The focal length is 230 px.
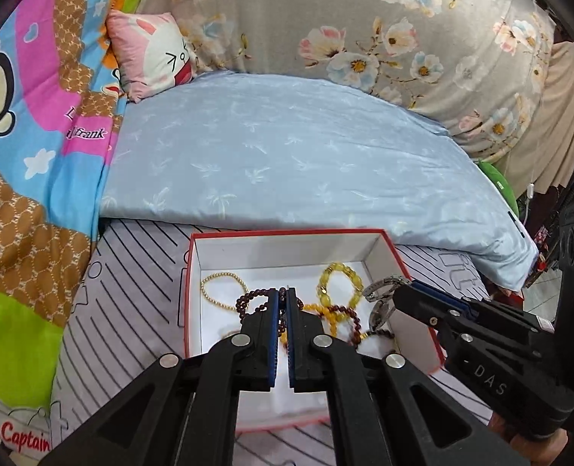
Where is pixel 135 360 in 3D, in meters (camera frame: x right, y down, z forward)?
(-0.151, 0.128, 0.171)

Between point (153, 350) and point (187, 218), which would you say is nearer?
point (153, 350)

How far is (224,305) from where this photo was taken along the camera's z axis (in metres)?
0.236

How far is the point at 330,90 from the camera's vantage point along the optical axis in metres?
0.799

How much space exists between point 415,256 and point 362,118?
538mm

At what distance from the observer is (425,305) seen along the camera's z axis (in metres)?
0.123

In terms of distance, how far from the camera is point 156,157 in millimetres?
335

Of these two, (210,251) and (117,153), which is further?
(117,153)

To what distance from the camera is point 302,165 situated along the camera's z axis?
392 millimetres

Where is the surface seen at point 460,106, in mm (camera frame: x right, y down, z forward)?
(828, -603, 757)

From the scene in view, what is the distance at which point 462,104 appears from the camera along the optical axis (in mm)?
747

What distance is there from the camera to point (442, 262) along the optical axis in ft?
1.140

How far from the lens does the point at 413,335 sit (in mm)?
214

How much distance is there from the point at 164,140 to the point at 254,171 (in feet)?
0.650

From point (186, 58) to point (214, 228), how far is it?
77.6cm

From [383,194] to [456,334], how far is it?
33.2 centimetres

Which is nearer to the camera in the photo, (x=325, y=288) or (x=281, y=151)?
(x=325, y=288)

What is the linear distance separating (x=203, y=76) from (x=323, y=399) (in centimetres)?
101.8

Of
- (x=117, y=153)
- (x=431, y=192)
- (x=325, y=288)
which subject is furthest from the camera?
(x=431, y=192)

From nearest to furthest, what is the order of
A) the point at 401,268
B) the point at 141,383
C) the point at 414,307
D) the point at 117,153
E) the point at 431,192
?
1. the point at 141,383
2. the point at 414,307
3. the point at 401,268
4. the point at 117,153
5. the point at 431,192

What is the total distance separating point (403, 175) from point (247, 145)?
337 millimetres

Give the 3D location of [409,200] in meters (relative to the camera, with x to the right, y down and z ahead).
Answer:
(0.230, -0.060, 0.392)

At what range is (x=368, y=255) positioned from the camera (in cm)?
30.8
